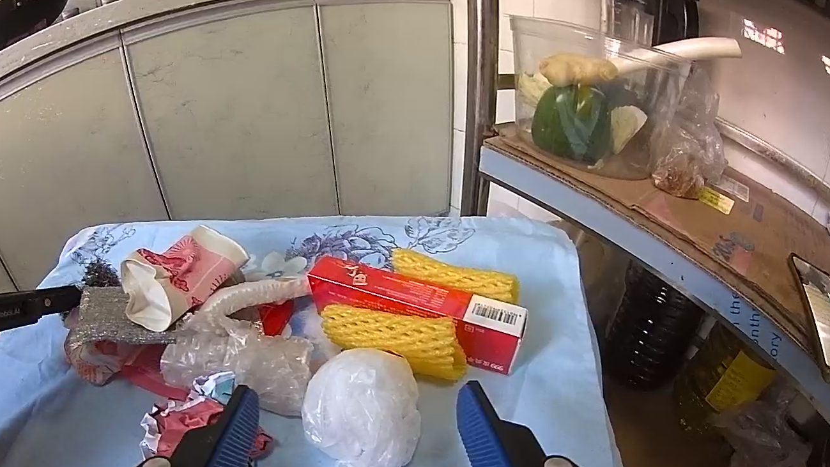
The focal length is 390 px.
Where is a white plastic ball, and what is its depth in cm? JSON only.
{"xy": [363, 416], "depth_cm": 16.2}
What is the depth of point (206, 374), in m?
0.198
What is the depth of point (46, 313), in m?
0.211
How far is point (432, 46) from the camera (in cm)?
84.2
